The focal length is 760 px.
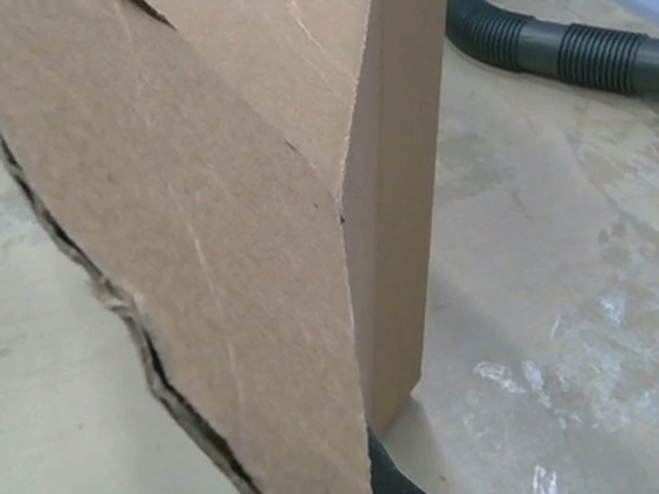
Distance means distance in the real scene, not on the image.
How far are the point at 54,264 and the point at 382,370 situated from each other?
1.040 feet

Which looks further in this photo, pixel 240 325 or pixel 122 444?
pixel 122 444

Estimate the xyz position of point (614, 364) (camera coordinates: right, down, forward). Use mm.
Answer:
(166, 69, 433)

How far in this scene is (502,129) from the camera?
23.88 inches

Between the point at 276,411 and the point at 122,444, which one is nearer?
the point at 276,411

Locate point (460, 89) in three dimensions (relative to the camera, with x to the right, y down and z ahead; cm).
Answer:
(11.4, -13.7, 65.6)

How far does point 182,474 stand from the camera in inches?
17.04

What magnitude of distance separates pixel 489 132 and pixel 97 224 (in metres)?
0.570

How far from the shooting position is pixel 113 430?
1.522ft

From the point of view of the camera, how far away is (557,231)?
20.30 inches

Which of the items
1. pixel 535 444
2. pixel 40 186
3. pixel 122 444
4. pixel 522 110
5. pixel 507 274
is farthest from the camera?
pixel 522 110

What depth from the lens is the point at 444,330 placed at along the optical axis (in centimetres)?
47.3

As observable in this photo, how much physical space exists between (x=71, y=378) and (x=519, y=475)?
0.294 metres

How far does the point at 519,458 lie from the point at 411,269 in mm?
126

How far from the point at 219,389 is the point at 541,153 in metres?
0.546

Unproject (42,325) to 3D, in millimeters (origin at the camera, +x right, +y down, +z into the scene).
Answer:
(-206, 56, 543)

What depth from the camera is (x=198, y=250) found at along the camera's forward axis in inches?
2.81

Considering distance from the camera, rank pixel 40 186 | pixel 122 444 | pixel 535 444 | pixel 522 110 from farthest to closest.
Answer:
pixel 522 110 > pixel 122 444 > pixel 535 444 > pixel 40 186

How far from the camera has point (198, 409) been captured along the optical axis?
0.064m

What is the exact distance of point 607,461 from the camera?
39.2 cm

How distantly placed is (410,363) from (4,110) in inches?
14.56

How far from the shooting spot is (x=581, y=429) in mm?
408

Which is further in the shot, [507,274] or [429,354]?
[507,274]
